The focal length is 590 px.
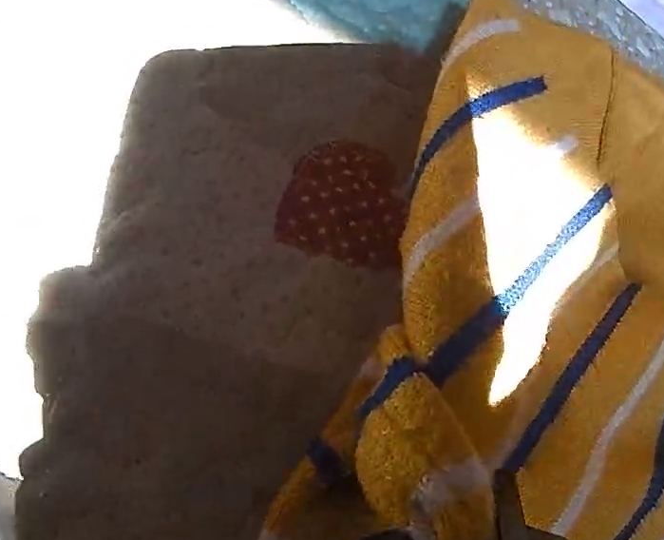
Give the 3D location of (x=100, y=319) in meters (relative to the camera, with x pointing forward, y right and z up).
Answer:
(0.123, -0.052, -0.010)

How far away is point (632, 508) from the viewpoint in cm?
14.0

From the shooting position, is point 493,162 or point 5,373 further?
point 493,162

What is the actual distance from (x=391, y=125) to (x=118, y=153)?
0.083 metres

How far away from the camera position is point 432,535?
9.2cm

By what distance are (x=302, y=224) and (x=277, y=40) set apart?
0.066 m

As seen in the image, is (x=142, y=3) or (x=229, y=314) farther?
(x=142, y=3)

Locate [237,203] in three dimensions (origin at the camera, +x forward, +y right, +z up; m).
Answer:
(0.148, -0.024, 0.017)

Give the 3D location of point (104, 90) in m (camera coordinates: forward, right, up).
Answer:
(0.145, -0.063, 0.048)

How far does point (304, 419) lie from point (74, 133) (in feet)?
0.302

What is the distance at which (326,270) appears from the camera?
0.150 m

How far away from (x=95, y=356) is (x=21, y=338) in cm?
1.8

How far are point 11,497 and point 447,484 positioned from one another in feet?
0.289

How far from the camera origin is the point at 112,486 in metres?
0.110

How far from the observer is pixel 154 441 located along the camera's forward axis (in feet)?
0.385

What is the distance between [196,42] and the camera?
0.163 metres

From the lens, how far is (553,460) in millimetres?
135

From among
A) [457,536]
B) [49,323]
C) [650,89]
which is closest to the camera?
[457,536]

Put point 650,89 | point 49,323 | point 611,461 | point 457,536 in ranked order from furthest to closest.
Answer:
point 650,89 > point 611,461 > point 49,323 > point 457,536

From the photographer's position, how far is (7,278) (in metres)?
0.118

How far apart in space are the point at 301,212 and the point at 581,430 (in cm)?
9.5

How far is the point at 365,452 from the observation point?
110 mm

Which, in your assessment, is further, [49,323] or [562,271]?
[562,271]
